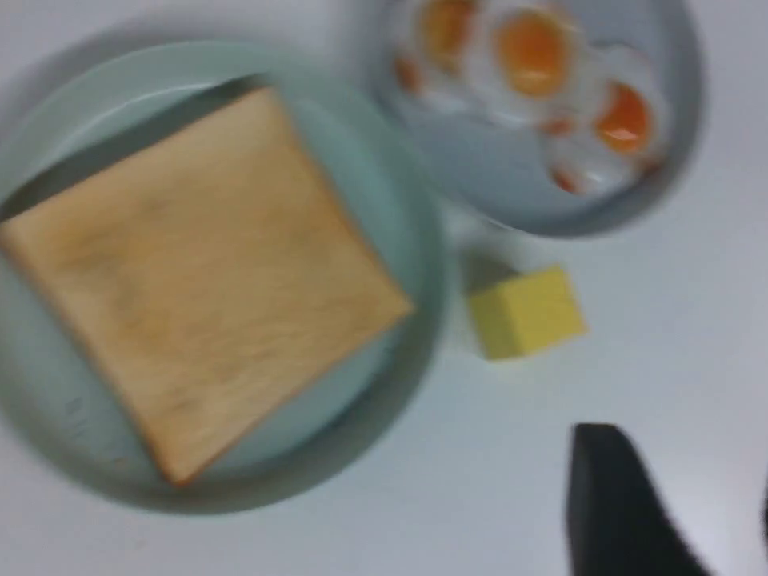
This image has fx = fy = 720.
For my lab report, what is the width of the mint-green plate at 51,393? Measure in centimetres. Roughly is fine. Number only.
19
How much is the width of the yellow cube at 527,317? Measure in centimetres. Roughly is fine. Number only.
3
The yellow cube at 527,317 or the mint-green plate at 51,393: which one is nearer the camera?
mint-green plate
